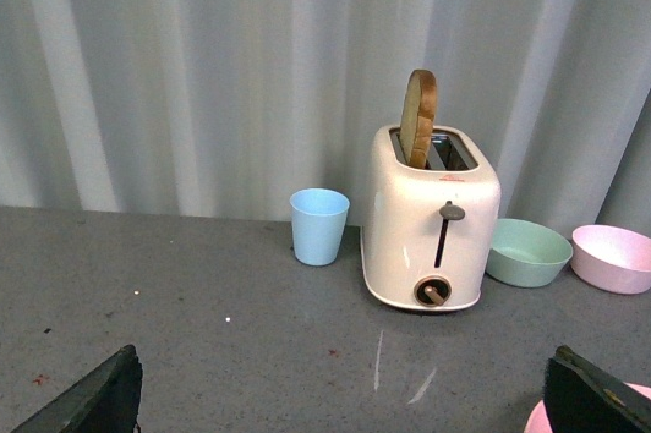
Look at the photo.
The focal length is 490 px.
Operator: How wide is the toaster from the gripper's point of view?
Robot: ~14.5 cm
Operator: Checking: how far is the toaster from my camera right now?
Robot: ~50.8 cm
